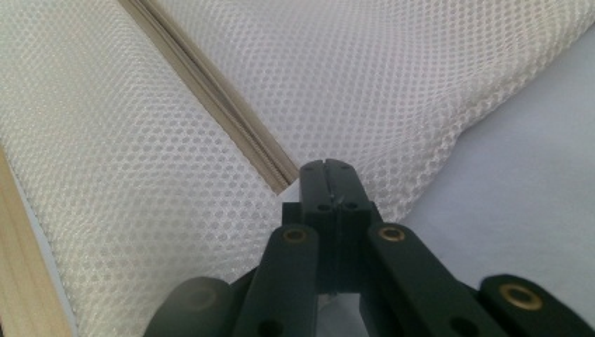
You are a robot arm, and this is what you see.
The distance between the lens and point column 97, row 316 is 75 mm.
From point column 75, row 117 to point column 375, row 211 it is 112 mm.
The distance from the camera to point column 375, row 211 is 81 mm.
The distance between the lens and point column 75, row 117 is 112 mm.
